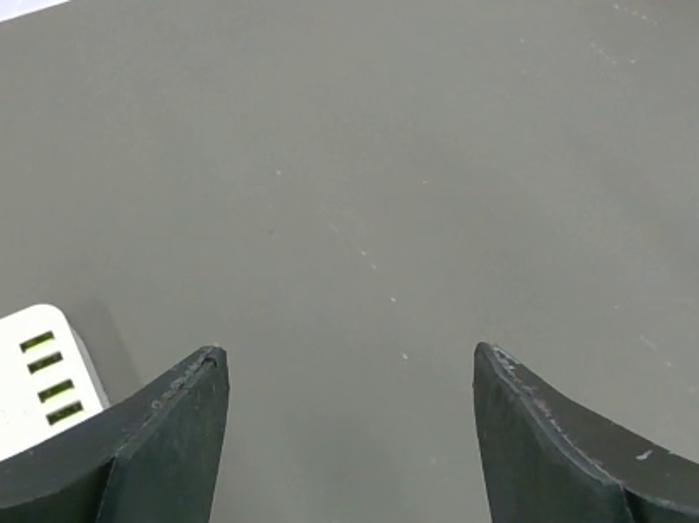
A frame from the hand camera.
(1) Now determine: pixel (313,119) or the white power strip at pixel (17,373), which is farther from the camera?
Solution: Pixel (313,119).
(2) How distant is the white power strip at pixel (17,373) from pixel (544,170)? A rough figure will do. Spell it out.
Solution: Twenty-seven centimetres.
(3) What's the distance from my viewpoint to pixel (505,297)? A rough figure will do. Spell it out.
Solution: Thirty-one centimetres.
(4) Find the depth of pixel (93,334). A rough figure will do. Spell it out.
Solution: Twenty-eight centimetres.
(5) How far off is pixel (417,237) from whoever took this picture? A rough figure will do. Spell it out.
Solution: Thirty-two centimetres.
